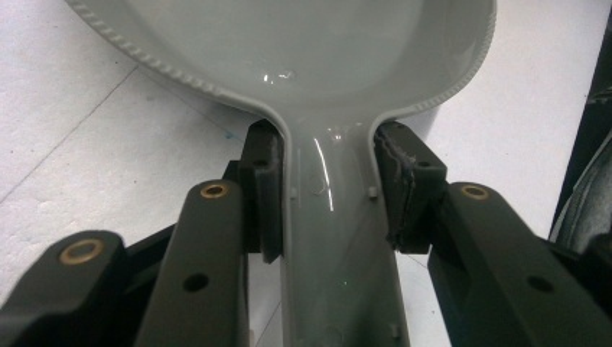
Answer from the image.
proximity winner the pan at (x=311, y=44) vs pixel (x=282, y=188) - pixel (x=282, y=188)
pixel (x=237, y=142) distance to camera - 12.3 cm
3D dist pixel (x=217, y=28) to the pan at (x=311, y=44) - 3.9 cm
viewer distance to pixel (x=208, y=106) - 12.2 cm
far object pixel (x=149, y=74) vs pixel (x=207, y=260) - pixel (x=149, y=74)
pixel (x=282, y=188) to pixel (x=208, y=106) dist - 5.6 cm
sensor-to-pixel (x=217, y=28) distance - 12.1 cm
